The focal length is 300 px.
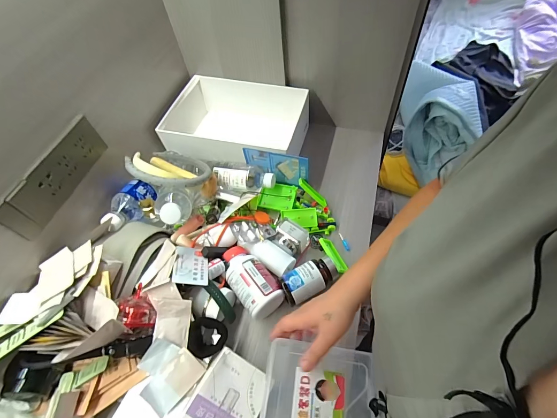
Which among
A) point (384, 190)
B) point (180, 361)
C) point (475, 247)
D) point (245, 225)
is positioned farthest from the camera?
point (384, 190)

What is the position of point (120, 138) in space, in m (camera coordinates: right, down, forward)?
(-0.312, -0.140, 0.623)

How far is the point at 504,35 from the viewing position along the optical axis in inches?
55.19

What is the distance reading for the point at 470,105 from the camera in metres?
0.815

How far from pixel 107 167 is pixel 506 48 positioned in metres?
1.696

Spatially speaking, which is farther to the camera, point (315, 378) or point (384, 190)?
point (384, 190)

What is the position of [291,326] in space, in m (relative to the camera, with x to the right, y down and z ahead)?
(0.020, 0.169, 0.438)

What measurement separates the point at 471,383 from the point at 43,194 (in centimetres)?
56.7

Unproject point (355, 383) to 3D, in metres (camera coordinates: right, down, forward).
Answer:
(0.108, 0.243, 0.418)

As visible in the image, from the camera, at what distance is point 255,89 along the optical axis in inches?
30.50

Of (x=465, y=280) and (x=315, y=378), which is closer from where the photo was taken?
(x=465, y=280)

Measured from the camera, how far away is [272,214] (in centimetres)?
66.0

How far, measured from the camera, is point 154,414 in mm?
444

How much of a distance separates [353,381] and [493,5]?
2.057 metres

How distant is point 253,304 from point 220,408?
0.145 metres

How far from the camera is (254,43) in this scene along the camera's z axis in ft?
2.477

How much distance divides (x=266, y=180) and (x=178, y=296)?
0.286 meters

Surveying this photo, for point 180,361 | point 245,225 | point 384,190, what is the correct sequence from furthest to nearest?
point 384,190 > point 245,225 > point 180,361

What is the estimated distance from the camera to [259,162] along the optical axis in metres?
0.660

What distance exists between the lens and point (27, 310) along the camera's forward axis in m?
0.448

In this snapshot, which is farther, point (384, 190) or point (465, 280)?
point (384, 190)

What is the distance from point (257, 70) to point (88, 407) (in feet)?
2.467

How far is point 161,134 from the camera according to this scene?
67.6 cm
